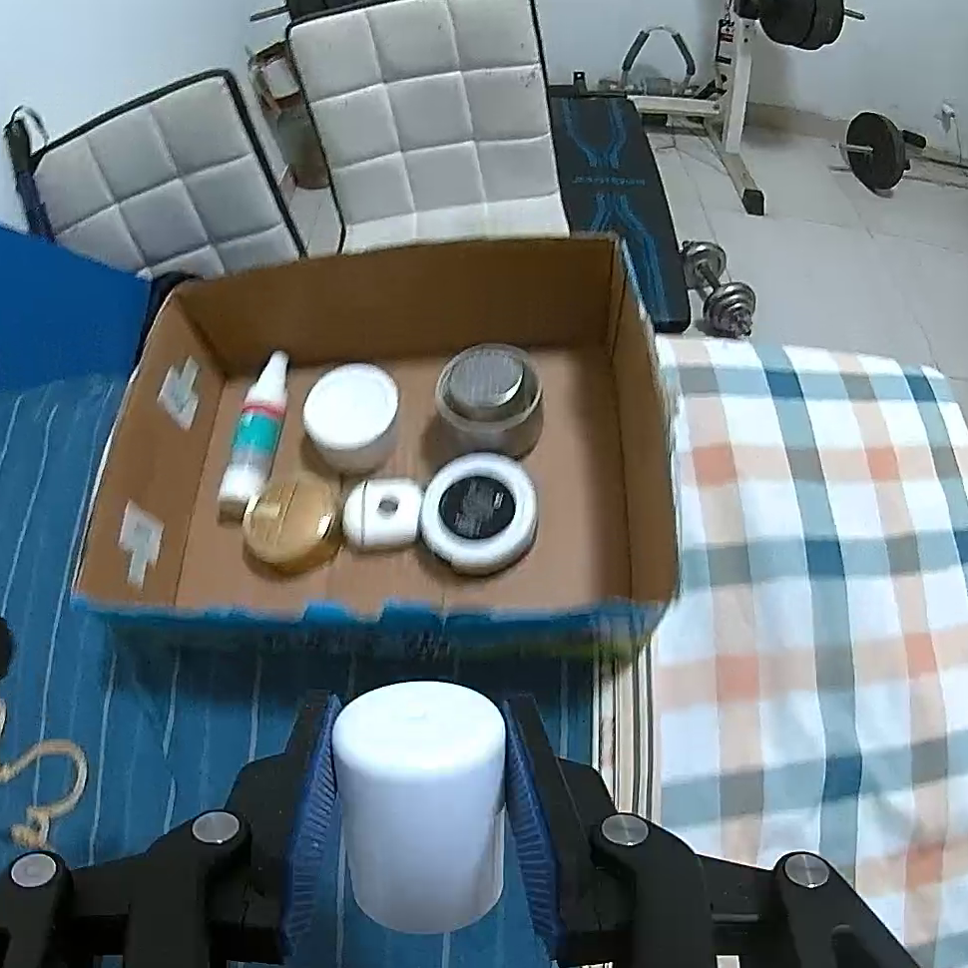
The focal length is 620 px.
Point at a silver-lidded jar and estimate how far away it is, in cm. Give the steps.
Position in the image: (491, 396)
Endpoints: (436, 401), (541, 401)
Size in pixels = 541 - 436 = 105 px
Real size ~ 6.7 cm
Depth = focal length * real size / size in pixels = 620 * 6.7 / 105 = 39.6 cm
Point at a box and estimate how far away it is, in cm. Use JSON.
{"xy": [159, 563], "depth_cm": 40.9}
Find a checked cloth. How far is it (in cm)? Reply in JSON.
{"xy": [840, 676], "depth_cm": 31.7}
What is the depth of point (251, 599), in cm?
41.4
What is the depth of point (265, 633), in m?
0.326
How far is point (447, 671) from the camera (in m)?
0.374
